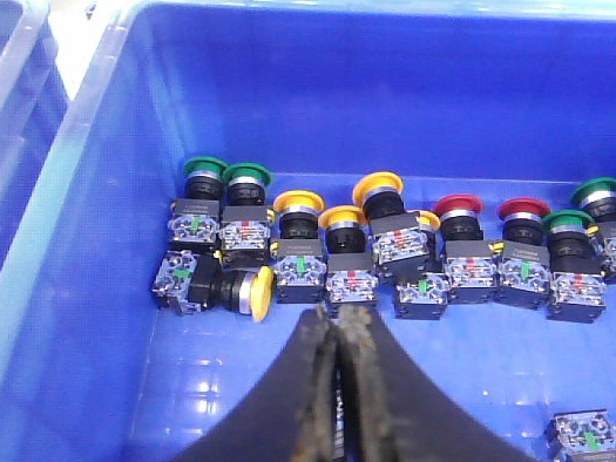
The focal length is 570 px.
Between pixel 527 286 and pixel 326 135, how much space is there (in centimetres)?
18.5

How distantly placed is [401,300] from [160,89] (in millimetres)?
218

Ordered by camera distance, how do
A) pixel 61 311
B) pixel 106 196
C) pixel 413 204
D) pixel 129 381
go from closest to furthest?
1. pixel 61 311
2. pixel 106 196
3. pixel 129 381
4. pixel 413 204

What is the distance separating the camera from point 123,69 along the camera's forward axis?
0.34 m

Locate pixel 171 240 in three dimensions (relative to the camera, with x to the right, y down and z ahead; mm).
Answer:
(-95, 7, 411)

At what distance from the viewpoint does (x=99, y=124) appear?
0.31 m

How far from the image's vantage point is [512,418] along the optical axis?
36.8 cm

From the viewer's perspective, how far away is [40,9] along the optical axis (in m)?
0.35

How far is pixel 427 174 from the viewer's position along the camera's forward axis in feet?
1.56

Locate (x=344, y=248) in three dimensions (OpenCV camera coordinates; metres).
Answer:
(0.026, 0.012, 0.413)

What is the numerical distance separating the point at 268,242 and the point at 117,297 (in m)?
0.12

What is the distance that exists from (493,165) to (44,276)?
1.136 feet

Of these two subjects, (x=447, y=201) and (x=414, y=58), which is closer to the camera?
(x=414, y=58)

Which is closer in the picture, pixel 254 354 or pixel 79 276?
pixel 79 276

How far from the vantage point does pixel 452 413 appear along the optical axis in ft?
0.24

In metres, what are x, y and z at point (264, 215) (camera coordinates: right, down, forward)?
(-0.032, -0.012, 0.424)

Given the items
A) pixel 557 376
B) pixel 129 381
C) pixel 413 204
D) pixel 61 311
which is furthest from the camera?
pixel 413 204

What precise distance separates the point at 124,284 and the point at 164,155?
113 millimetres

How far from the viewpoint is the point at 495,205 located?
0.47 meters

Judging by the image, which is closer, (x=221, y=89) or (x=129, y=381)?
(x=129, y=381)

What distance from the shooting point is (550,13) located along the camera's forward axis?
1.163 ft

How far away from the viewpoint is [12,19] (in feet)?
1.21

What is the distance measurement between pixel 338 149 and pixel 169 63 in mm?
143
